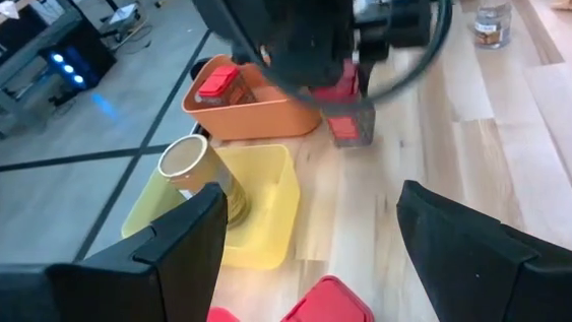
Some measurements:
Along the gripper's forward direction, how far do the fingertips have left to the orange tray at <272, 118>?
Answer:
Roughly 33.5 cm ahead of the tips.
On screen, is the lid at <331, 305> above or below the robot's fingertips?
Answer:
The lid at <331, 305> appears below the robot's fingertips in the image.
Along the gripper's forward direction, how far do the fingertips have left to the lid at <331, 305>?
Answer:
Roughly 8.0 cm ahead of the tips.
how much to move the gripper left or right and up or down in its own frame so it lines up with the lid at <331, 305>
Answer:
To line the gripper up with the lid at <331, 305> in its own frame, it should move 2.5 cm to the right and 13.0 cm down.
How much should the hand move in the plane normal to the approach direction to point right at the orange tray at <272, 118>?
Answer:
Go 2.3 cm to the left and 6.6 cm down.
